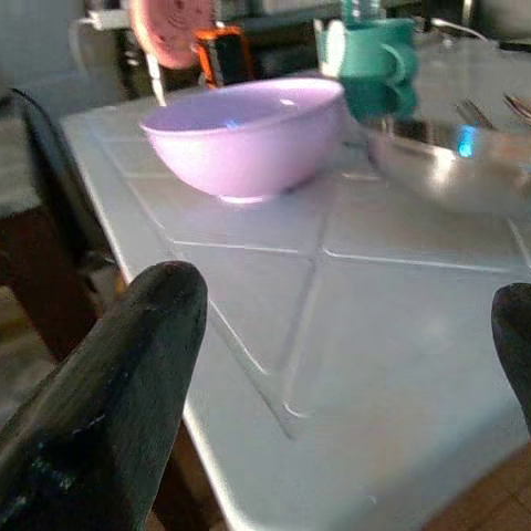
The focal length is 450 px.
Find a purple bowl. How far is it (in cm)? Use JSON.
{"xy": [242, 143], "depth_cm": 26.4}
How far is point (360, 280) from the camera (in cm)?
22.7
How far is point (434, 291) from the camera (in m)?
0.213
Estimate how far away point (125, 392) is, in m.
0.061
